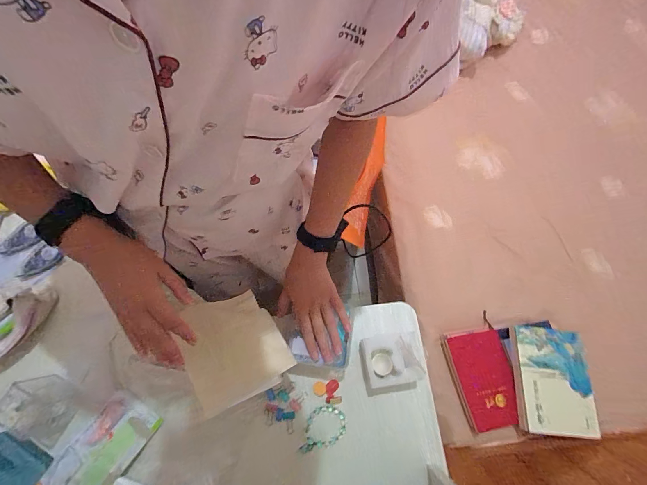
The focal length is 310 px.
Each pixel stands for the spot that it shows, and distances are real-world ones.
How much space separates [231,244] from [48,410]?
40.7 centimetres

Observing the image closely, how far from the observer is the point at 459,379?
2.586 ft

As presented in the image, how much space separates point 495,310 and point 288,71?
85.9 cm

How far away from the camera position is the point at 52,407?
0.517 meters

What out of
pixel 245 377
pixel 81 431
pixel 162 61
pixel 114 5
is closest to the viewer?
pixel 114 5

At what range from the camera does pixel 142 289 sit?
0.371 m

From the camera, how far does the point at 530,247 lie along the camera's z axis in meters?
1.085

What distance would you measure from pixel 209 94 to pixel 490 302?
88.0 centimetres

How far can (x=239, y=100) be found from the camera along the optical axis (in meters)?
0.213

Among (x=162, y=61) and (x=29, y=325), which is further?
(x=29, y=325)

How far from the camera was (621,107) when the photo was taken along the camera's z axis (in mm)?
1142

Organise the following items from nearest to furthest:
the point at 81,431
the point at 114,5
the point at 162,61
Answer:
the point at 114,5 → the point at 162,61 → the point at 81,431

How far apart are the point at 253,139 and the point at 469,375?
2.704ft

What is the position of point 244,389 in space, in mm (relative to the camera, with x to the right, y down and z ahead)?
(-108, 202, 428)

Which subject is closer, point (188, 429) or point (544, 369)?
point (188, 429)

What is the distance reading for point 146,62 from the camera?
175 millimetres

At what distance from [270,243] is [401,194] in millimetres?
548

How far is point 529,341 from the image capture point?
76.2 cm

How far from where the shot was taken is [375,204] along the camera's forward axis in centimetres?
99.7

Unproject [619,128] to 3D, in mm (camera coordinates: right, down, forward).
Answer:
(1090, -419, 1147)

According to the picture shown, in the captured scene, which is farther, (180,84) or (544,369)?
(544,369)

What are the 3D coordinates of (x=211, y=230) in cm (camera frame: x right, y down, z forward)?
(-15.5, -1.6, 43.2)

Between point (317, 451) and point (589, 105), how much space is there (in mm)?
1519
